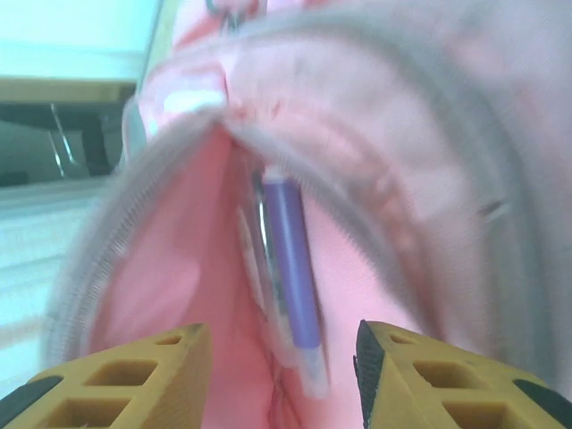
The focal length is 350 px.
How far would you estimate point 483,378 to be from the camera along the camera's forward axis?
2.51 inches

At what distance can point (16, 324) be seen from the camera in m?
0.592

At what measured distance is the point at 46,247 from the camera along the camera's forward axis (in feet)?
2.177

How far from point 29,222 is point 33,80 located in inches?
10.57

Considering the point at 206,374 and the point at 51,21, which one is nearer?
the point at 206,374

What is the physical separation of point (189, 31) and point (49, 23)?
0.345m

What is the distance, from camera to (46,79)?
0.562 meters

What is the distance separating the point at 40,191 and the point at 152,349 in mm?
775

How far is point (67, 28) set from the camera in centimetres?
50.1

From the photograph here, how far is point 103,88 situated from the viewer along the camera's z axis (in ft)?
2.070

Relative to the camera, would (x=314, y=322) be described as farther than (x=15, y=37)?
No

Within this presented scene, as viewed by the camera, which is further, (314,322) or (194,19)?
(194,19)

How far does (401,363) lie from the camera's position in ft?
0.226

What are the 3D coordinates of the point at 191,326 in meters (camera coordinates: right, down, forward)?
(-0.023, 0.028, 0.087)

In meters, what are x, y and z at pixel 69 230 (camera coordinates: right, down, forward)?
(-0.427, 0.035, 0.695)

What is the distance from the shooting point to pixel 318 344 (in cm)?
18.4

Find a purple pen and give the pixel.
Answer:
(290, 269)

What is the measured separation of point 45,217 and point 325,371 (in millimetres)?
698
